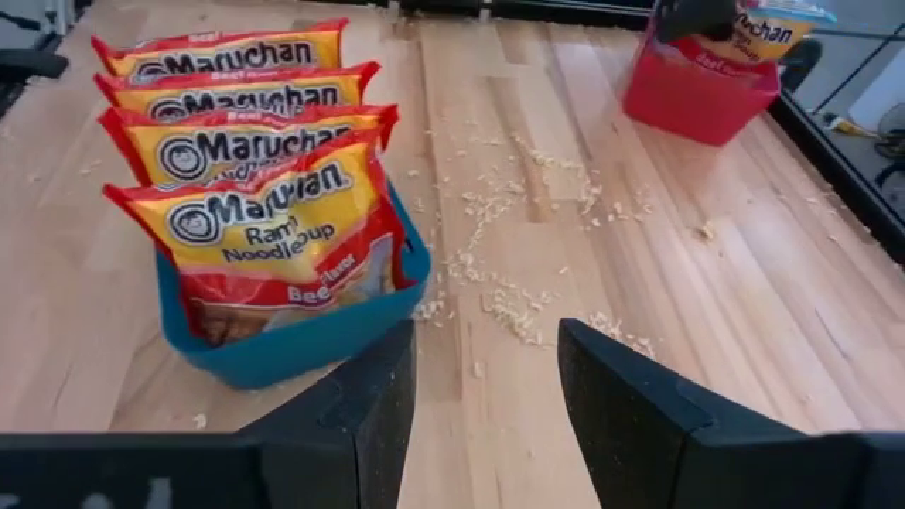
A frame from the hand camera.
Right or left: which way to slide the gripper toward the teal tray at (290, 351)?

left

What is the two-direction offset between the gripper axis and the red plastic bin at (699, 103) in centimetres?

22.4cm right and 3.9cm up

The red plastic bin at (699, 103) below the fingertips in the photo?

no

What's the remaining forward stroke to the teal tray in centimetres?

10.1cm

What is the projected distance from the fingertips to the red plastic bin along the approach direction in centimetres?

35.5cm

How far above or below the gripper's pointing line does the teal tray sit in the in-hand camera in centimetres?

6.9cm down

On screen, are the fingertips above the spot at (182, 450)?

yes

